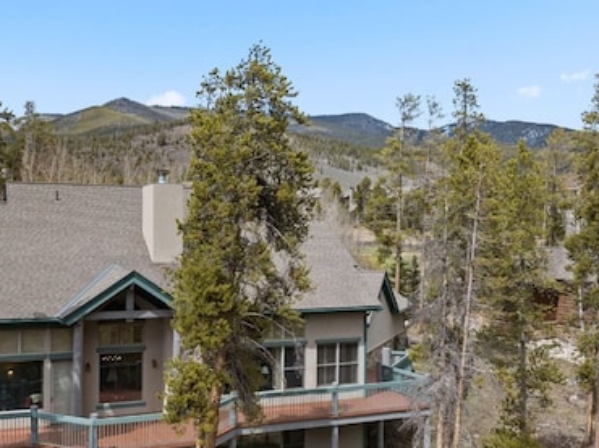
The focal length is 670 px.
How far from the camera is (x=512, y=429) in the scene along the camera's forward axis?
74.5 ft

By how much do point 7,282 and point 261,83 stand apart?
10.4 metres

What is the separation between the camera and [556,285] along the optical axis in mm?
21959

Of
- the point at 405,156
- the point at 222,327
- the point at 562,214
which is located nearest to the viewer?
the point at 222,327

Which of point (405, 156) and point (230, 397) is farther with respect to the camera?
point (405, 156)

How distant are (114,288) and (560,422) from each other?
20275 mm

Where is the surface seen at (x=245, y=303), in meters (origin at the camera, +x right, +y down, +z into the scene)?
(-1.07, 1.55, 13.03)

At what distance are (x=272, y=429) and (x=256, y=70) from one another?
11.3 meters

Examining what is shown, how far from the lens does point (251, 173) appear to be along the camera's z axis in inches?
512

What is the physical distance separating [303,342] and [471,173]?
28.8ft

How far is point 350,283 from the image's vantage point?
2285 cm

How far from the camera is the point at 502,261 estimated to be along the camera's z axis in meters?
15.7

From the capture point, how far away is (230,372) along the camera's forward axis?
1334 centimetres

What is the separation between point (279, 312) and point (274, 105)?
162 inches

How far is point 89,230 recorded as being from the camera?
21.6 meters

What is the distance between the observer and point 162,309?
63.6 ft

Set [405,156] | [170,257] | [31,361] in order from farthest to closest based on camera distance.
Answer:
[405,156] → [170,257] → [31,361]

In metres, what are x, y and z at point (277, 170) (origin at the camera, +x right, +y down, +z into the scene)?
(-0.44, -1.04, 13.19)

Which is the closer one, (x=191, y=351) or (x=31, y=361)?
(x=191, y=351)

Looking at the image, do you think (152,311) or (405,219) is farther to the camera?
(405,219)

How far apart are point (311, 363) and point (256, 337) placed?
853 centimetres

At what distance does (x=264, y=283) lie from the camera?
1399 centimetres

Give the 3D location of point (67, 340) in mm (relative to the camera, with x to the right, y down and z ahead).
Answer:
(-6589, 3307, 18539)
